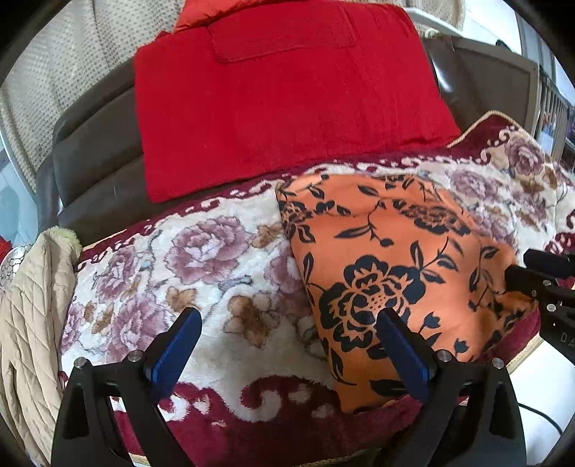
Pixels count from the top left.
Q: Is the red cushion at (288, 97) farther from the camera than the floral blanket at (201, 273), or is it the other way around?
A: The red cushion
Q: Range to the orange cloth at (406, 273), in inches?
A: 5.8 in
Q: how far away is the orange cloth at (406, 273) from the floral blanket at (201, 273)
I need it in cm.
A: 24.7 cm
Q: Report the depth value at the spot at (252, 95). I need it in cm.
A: 41.5 cm
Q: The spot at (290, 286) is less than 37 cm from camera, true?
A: Yes
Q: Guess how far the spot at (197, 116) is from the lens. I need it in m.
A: 0.413 m
